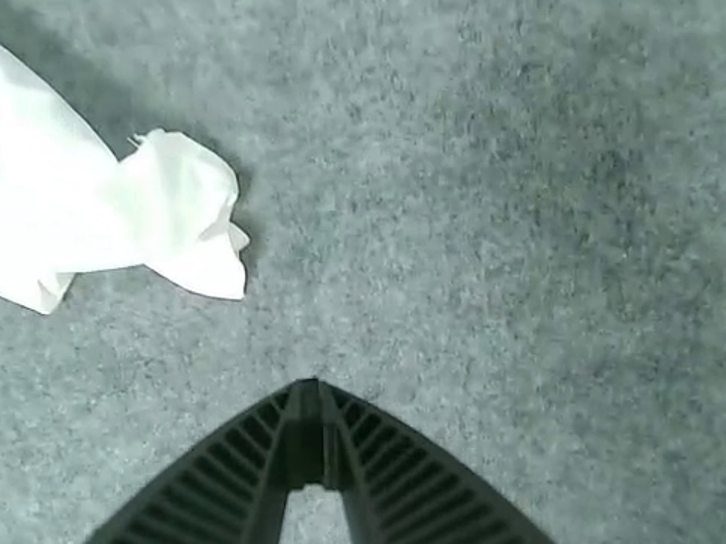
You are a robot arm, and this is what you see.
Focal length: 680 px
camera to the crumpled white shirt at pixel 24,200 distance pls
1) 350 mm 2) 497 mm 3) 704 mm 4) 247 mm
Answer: 4) 247 mm
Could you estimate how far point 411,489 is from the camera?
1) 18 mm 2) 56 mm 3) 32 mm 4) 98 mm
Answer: 4) 98 mm
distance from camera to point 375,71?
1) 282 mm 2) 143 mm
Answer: 1) 282 mm
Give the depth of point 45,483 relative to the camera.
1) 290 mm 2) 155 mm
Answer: 1) 290 mm
